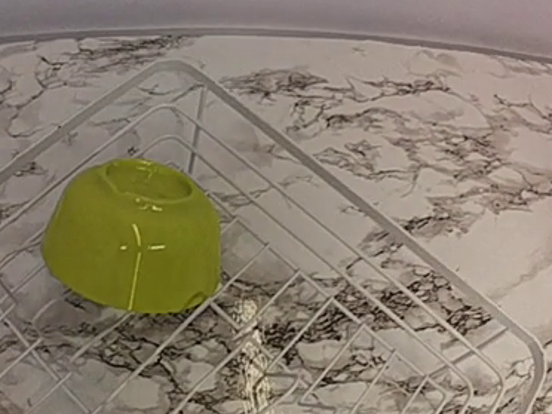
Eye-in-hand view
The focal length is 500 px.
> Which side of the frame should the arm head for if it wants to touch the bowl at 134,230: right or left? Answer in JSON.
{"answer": "left"}
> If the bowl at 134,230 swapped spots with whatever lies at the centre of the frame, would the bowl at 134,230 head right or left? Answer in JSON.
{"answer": "right"}
